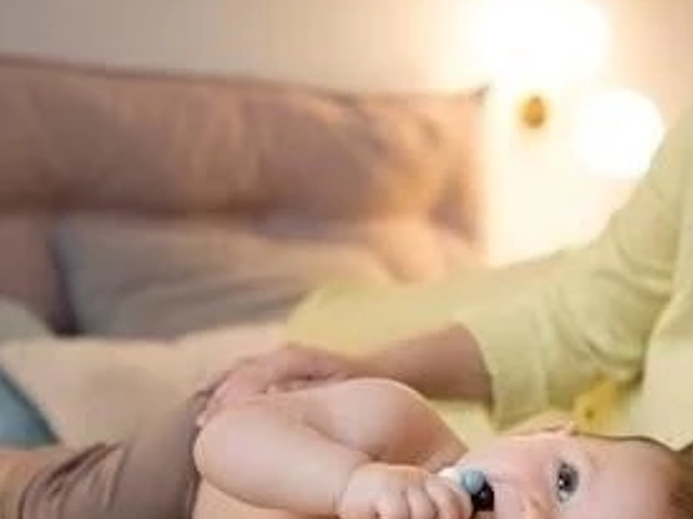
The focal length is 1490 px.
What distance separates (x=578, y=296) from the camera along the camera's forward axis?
150cm

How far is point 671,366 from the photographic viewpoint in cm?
137

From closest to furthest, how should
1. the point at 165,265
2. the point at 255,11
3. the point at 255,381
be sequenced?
the point at 255,381, the point at 165,265, the point at 255,11

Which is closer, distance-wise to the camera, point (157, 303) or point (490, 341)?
point (490, 341)

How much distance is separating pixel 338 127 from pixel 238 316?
509 millimetres

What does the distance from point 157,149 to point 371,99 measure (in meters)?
0.50

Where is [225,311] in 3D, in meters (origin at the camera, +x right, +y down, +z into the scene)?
(-0.18, 0.08, 2.27)

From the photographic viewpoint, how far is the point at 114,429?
1.85 m

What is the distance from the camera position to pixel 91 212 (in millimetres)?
2407

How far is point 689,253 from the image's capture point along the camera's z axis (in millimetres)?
1372

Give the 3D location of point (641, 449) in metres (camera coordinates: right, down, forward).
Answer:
(0.22, 0.14, 1.08)

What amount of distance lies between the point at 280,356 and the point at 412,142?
1447 mm

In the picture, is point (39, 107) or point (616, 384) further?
point (39, 107)

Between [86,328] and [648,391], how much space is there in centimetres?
111

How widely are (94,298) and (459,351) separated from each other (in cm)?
93

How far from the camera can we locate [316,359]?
1.34 m

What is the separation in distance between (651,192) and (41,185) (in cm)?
116

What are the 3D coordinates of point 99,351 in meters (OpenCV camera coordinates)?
(-0.32, 0.12, 1.96)

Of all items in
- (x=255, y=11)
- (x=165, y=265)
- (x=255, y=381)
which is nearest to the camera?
(x=255, y=381)

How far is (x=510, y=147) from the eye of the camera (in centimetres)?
319

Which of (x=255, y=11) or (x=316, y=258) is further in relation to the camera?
(x=255, y=11)

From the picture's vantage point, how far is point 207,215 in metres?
2.52

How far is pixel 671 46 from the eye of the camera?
3396 millimetres
